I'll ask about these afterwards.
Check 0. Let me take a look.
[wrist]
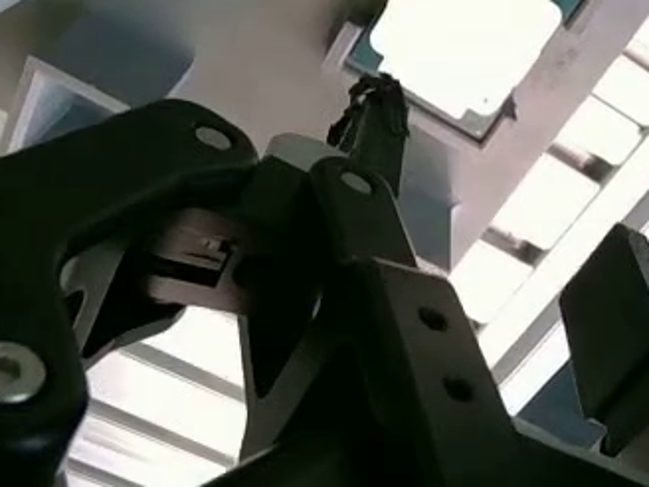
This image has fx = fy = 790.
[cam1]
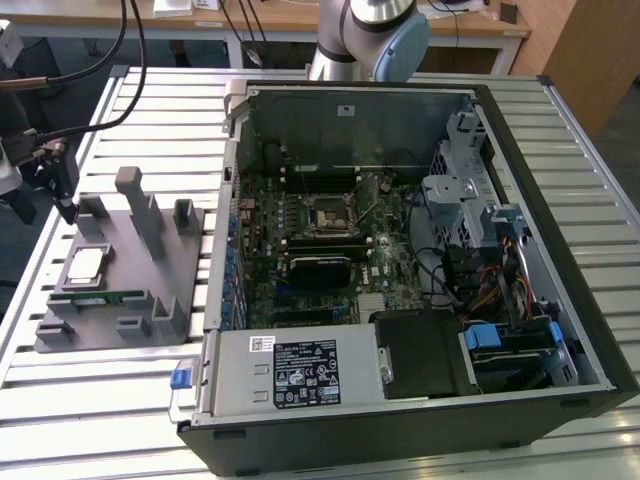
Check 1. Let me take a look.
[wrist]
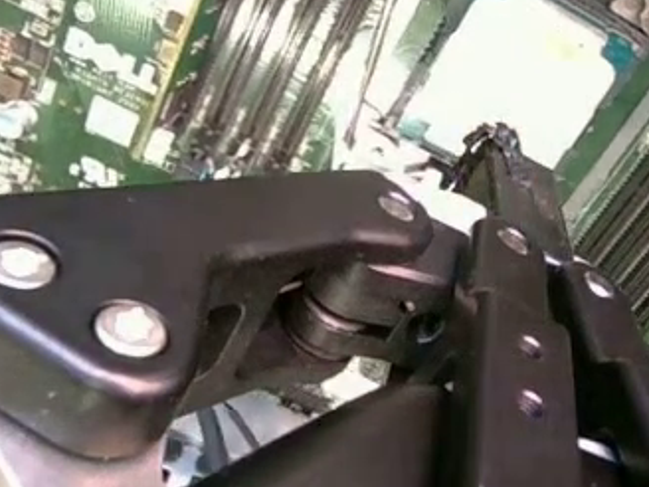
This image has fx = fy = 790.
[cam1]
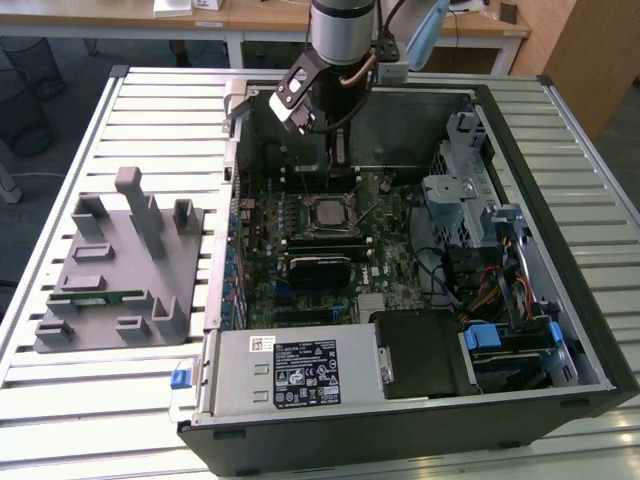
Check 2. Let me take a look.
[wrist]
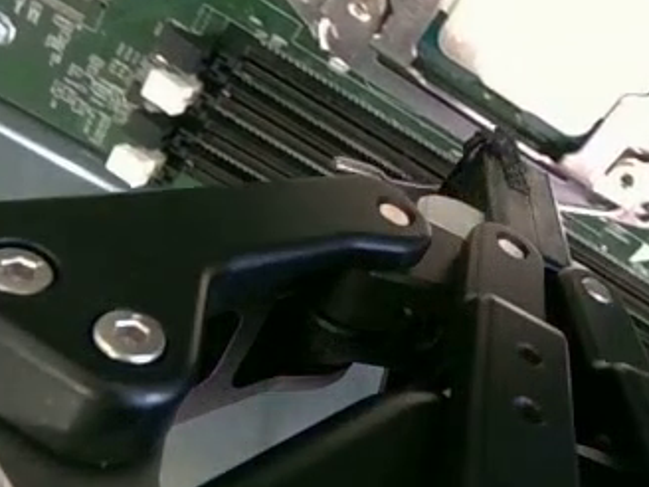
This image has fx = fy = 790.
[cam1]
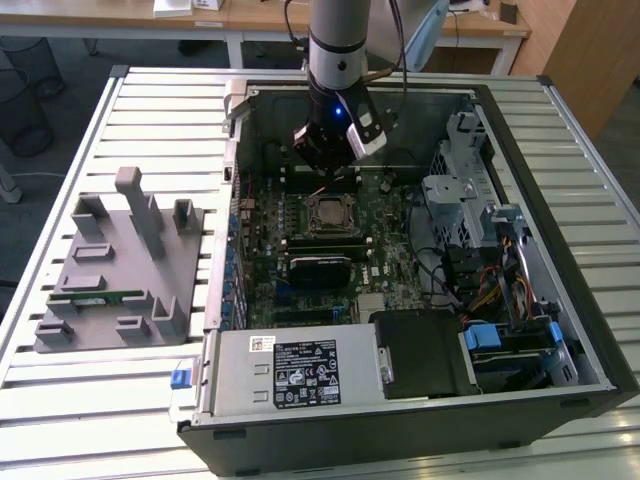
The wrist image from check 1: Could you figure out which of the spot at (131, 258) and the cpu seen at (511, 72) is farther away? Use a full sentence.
Of the two, the spot at (131, 258) and the cpu seen at (511, 72), the farther is the cpu seen at (511, 72).
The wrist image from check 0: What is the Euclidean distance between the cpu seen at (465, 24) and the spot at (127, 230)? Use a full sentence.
The estimated distance from the spot at (127, 230) to the cpu seen at (465, 24) is 0.142 m.
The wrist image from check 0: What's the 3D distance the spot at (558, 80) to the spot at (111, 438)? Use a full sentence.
From the spot at (558, 80) to the spot at (111, 438) it is 0.243 m.
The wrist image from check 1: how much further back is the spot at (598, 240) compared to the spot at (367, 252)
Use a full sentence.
The depth of the spot at (598, 240) minus the depth of the spot at (367, 252) comes out to 0.121 m.
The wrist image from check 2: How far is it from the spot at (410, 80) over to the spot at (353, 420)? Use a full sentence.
Measured point to point, the spot at (410, 80) and the spot at (353, 420) are 0.103 m apart.
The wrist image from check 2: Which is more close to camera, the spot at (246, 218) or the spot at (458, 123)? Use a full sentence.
Of the two, the spot at (246, 218) and the spot at (458, 123), the one nearest the camera is the spot at (246, 218).
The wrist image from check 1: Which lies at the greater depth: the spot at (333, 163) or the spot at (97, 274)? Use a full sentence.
Depth comparison of the spot at (333, 163) and the spot at (97, 274): the farther is the spot at (333, 163).
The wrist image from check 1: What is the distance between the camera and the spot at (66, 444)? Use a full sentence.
The z-distance from the camera to the spot at (66, 444) is 0.073 m.
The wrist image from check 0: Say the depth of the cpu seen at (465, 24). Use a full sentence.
The cpu seen at (465, 24) appears at a camera distance of 0.212 m.
